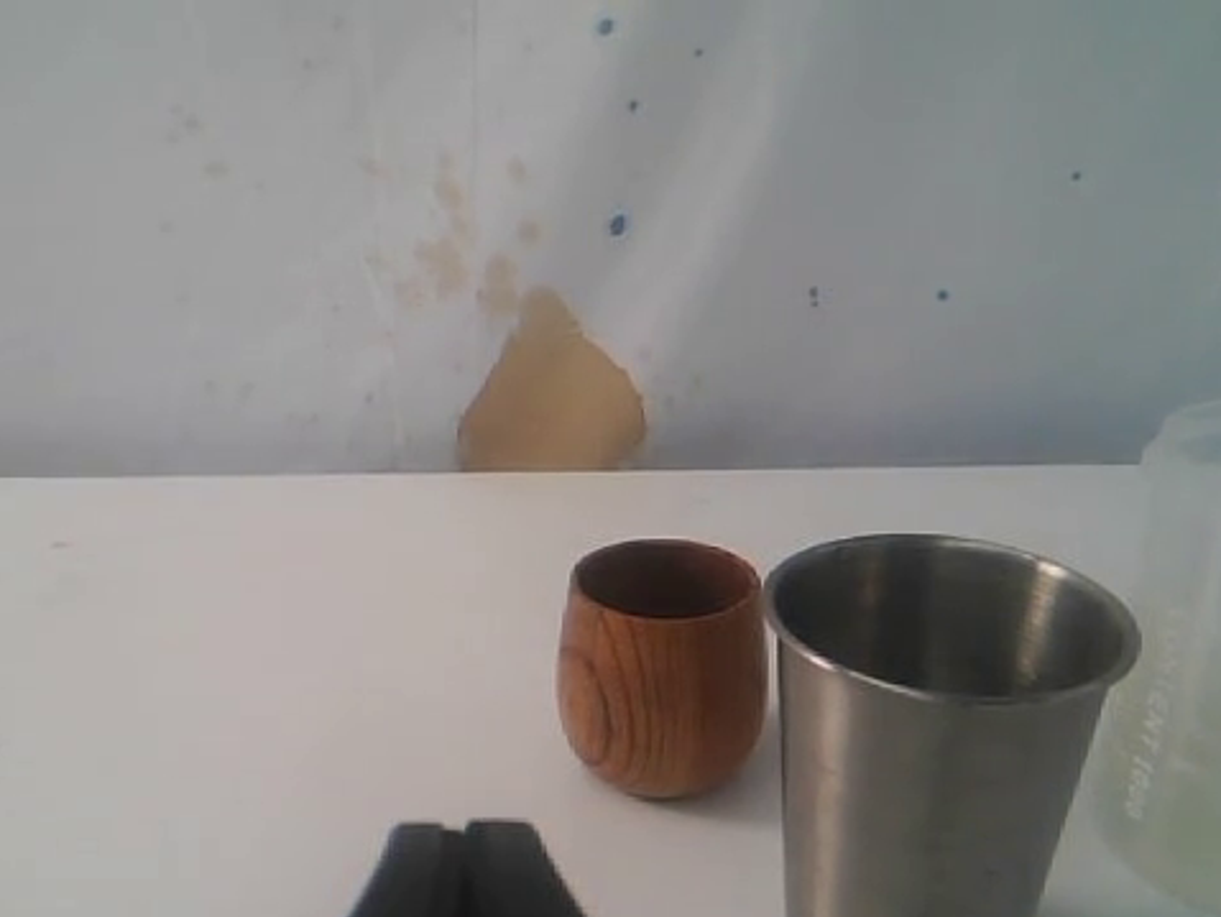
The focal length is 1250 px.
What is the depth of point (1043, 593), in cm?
33.4
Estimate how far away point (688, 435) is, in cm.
74.2
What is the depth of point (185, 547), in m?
0.65
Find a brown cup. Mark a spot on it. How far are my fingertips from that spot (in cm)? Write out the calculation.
Where the fingertips would meet: at (458, 892), depth ≈ 12.0 cm
Brown cup: at (662, 665), depth ≈ 40.6 cm
Ahead = object depth − fingertip depth = 40.6 − 12.0 = 28.6 cm
Right of the fingertips ≈ 7.0 cm
Down from the fingertips ≈ 0.3 cm
Distance = √(ahead² + right² + down²) = √(28.6² + 7.0² + 0.3²) = 29.4 cm
